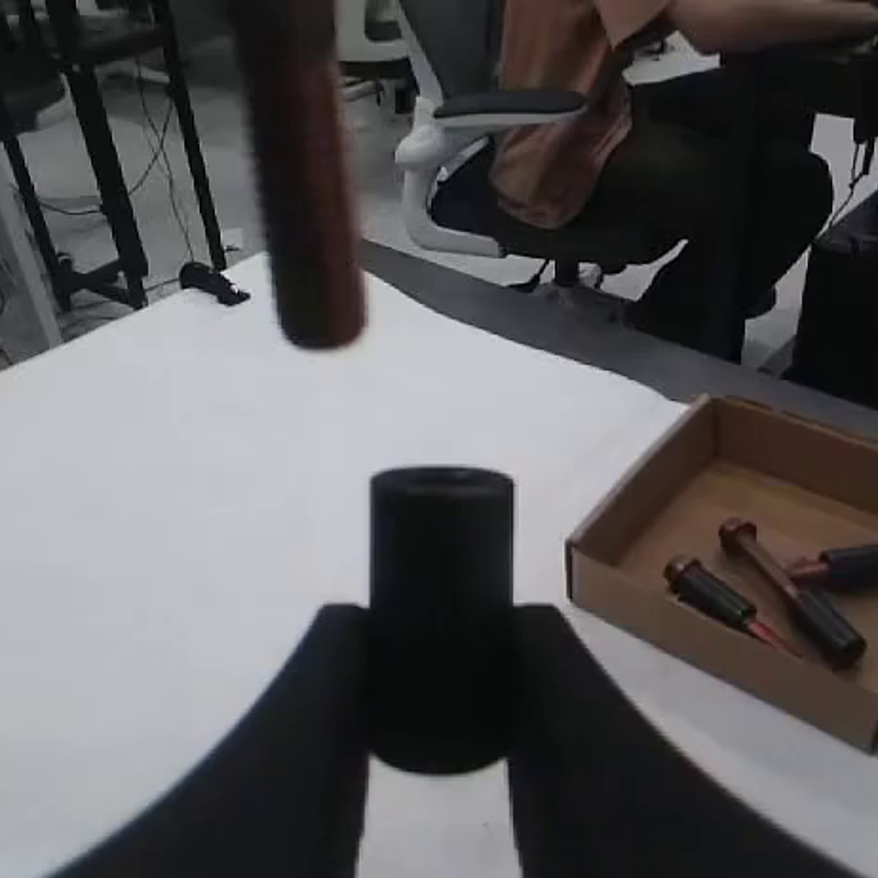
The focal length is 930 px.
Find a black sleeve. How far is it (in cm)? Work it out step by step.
Position in the image: (439, 618)
Endpoints: (441, 466), (441, 776)
Apparent size = 776 - 466 = 310 px
True size ≈ 3.7 cm
Depth = focal length × true size / apparent size = 930 × 3.7 / 310 = 11.1 cm
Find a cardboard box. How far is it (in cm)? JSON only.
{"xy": [744, 664], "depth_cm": 40.8}
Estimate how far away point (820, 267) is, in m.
1.60
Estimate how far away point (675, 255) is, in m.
1.68
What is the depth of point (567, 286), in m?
2.02
